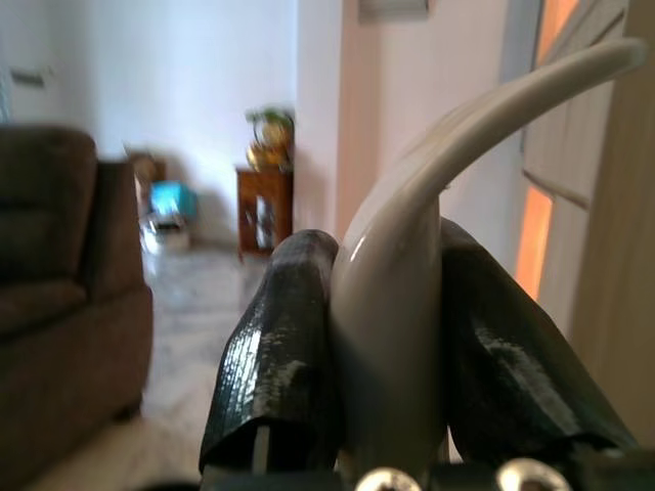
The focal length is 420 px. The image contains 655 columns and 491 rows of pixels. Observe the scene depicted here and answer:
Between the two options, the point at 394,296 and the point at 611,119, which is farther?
the point at 611,119

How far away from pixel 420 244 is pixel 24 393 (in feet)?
4.05

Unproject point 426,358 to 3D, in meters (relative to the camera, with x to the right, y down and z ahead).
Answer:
(0.016, 0.019, 0.066)

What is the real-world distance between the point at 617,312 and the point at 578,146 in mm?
403

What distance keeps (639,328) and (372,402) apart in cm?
95.5

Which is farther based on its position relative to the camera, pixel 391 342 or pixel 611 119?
pixel 611 119

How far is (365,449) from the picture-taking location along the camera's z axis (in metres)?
0.07

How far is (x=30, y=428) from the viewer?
1043 mm

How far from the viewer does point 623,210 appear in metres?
0.78

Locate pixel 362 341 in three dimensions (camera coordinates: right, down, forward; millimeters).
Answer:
(6, 16, 66)

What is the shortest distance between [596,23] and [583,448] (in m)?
1.18

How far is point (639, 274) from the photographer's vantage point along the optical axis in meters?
0.79

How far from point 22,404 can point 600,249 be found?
4.325 ft

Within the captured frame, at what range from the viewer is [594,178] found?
80.3cm

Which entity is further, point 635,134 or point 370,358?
point 635,134

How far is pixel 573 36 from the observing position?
1.20 meters

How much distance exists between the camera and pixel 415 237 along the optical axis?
0.209 feet

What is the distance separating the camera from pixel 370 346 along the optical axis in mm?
66

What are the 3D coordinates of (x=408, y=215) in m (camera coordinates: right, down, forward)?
(0.012, -0.004, 0.063)

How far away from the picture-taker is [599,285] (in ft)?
2.66

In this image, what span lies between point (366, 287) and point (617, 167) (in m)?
0.90
